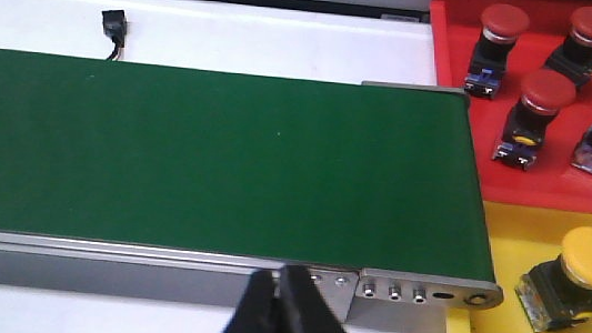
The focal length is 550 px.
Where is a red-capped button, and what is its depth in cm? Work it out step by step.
Position in the image: (504, 19)
Endpoints: (481, 20), (529, 20)
Span in the image = 529 - 481 = 48 px
Real span ≈ 3.6 cm
Depth = focal length · real span / span in the image = 550 · 3.6 / 48 = 41.2 cm
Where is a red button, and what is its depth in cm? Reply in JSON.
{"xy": [545, 88], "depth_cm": 39.2}
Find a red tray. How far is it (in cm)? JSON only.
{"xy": [553, 184], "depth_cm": 43.2}
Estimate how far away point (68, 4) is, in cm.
55.5
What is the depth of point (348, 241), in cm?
31.7
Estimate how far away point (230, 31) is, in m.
0.54
